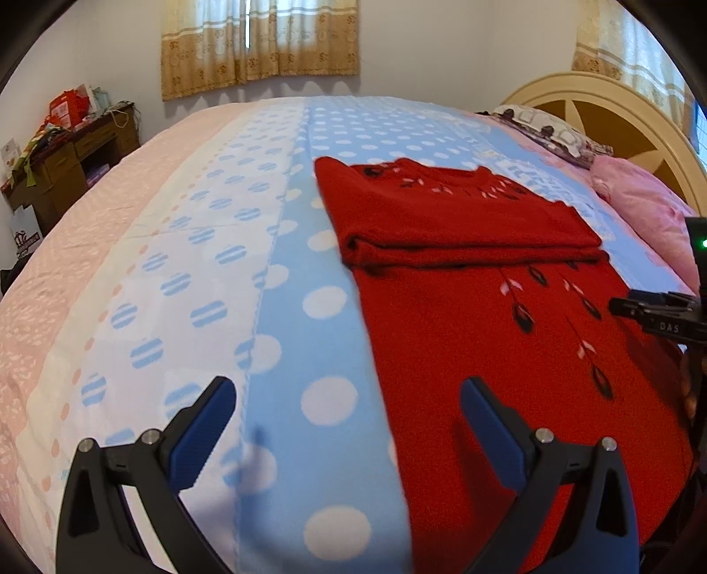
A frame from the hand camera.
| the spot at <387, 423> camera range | 130 millimetres |
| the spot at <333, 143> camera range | 449 millimetres |
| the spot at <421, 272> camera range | 206 millimetres |
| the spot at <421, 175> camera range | 347 millimetres |
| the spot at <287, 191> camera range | 311 millimetres |
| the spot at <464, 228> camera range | 235 millimetres |
